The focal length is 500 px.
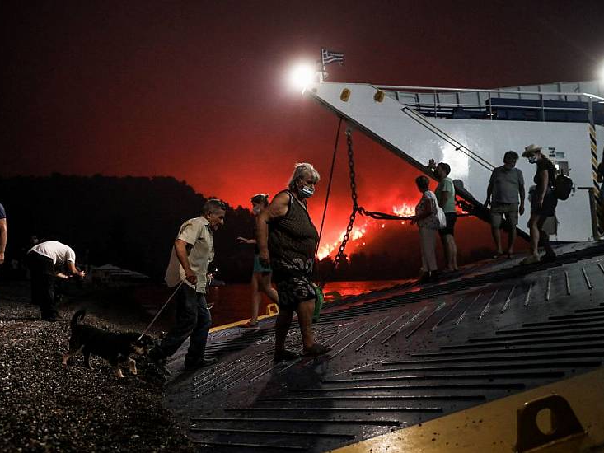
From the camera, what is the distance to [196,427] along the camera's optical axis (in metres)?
3.35

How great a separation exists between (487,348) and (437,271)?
5.63m

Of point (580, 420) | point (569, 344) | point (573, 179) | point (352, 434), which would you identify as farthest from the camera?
point (573, 179)

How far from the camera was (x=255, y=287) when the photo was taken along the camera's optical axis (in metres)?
6.88

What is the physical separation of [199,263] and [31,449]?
2661 millimetres

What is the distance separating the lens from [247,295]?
36354mm

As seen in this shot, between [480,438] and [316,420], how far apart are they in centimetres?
108

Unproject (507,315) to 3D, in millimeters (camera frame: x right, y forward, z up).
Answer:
(1803, 4413, -778)

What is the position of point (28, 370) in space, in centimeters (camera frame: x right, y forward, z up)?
(-237, 435, -124)

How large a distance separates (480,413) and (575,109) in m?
12.6

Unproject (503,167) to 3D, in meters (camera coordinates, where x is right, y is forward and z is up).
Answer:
(3.53, 8.82, 1.03)

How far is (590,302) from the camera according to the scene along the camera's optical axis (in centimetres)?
424

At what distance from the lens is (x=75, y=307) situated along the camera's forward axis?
12.8 meters

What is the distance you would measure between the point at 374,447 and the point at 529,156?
6.35 meters

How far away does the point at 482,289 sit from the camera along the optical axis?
5.99 m

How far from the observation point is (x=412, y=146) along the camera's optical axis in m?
11.0

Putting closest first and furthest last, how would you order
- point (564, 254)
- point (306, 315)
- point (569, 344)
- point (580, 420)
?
point (580, 420)
point (569, 344)
point (306, 315)
point (564, 254)

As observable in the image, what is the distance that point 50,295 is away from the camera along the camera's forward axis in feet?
26.5

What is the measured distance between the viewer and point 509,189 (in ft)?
29.0

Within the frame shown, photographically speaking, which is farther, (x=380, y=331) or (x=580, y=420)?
(x=380, y=331)

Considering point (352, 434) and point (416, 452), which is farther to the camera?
point (352, 434)

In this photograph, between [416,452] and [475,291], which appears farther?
[475,291]

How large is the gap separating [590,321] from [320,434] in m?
2.27
